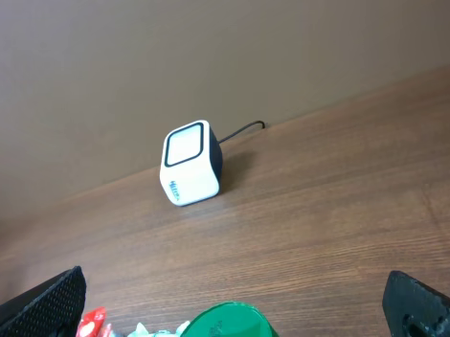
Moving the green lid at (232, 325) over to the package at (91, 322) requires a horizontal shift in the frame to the left.
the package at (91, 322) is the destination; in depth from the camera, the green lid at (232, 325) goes farther
